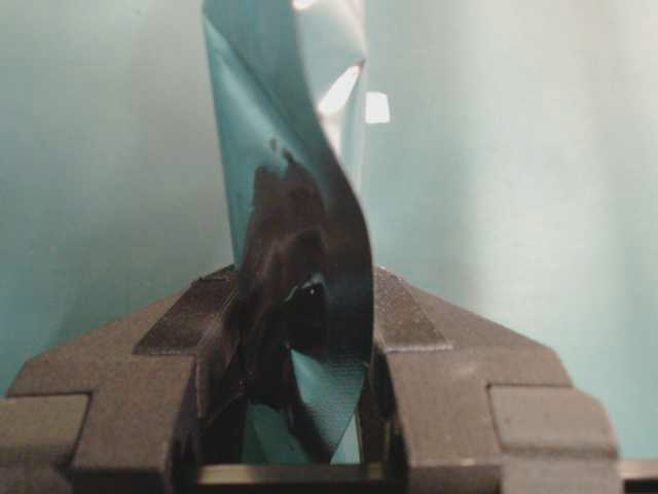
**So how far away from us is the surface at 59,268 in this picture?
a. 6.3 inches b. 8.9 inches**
a

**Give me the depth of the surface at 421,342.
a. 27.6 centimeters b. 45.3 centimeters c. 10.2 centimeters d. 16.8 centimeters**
c

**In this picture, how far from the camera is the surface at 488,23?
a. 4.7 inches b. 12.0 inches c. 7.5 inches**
c

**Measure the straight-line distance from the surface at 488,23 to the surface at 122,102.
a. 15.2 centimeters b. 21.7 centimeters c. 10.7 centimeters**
c

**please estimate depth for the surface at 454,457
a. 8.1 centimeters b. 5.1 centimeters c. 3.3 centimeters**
a

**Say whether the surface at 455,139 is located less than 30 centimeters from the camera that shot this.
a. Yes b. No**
a

